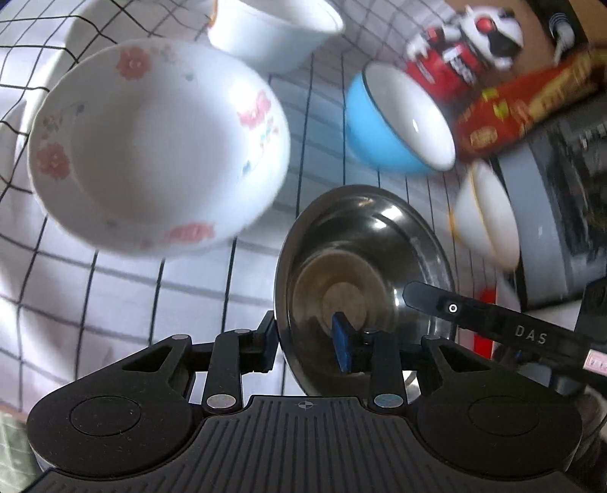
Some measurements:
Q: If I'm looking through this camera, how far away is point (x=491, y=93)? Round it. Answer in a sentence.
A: From the lens, point (x=491, y=93) is about 29 centimeters away.
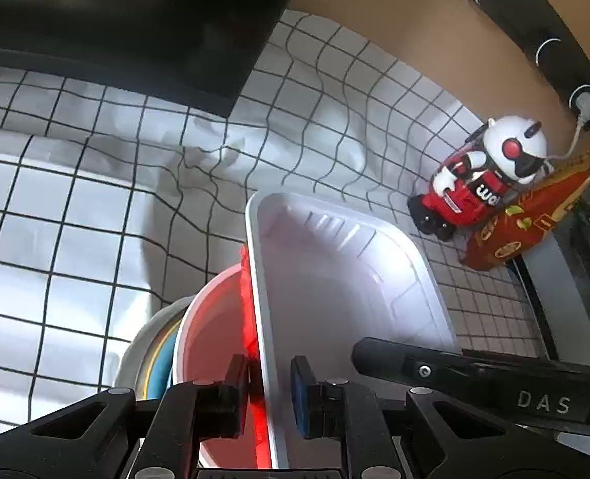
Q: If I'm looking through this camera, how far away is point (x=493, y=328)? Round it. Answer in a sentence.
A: From the lens, point (x=493, y=328) is about 54 centimeters away.
